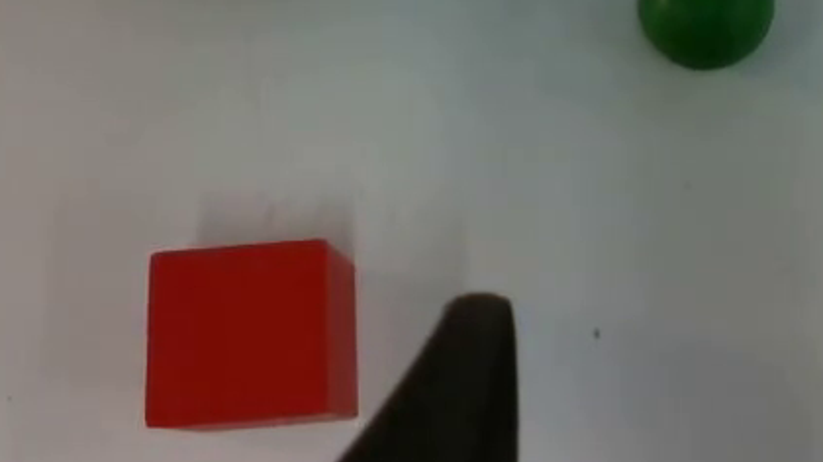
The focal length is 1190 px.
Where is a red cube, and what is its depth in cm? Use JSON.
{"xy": [253, 331], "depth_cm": 33.0}
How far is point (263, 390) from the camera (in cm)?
32.5
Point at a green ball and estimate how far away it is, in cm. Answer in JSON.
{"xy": [708, 2], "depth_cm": 37.8}
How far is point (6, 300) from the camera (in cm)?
38.4
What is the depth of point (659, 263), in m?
0.385
